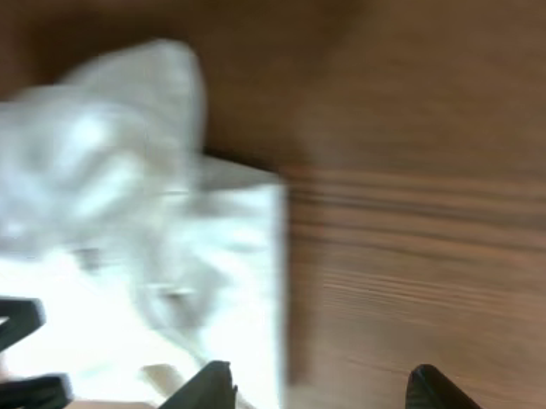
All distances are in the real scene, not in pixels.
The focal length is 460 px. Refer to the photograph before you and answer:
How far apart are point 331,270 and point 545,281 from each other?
0.308 feet

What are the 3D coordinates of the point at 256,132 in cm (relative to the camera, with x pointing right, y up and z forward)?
(-0.7, 3.3, 21.4)

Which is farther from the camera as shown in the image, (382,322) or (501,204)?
(382,322)

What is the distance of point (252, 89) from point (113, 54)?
0.09 metres

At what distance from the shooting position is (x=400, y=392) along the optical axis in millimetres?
224

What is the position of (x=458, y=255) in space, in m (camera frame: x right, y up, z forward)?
(0.076, -0.021, 0.181)

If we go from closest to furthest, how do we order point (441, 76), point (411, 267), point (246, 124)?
point (441, 76)
point (411, 267)
point (246, 124)

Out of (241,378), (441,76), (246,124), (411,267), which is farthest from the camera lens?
(241,378)

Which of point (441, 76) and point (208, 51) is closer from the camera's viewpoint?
point (441, 76)

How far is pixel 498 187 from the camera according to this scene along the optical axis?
16.2 cm

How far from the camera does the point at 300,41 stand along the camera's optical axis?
0.610ft

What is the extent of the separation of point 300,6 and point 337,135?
5.3cm

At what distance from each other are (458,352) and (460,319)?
0.02 meters

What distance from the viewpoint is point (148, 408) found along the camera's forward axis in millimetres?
372

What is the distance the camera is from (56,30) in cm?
26.4

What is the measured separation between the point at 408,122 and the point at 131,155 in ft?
0.38

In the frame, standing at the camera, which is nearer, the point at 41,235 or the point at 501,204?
the point at 501,204

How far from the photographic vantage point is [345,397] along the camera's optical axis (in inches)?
9.69

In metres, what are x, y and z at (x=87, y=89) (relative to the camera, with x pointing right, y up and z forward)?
(-0.080, 0.050, 0.209)

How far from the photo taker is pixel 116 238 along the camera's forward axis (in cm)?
21.3

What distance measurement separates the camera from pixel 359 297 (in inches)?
8.50

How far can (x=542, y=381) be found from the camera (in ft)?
0.59

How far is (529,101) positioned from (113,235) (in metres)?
0.18
